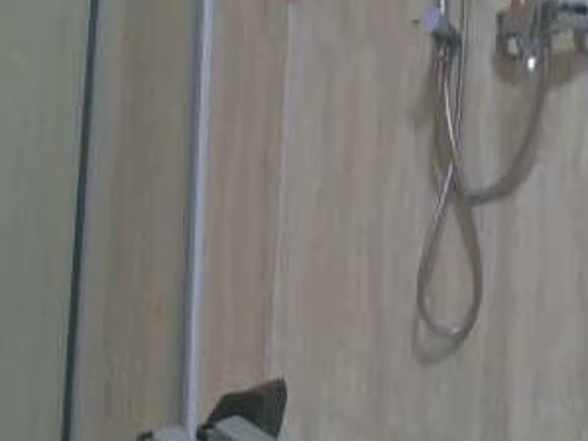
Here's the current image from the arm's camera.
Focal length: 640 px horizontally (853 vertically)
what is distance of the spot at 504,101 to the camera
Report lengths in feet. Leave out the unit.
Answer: 3.7
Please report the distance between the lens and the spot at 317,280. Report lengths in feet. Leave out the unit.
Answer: 4.3
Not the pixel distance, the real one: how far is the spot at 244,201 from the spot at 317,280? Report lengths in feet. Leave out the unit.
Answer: 0.6
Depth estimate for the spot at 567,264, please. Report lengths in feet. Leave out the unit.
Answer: 3.5
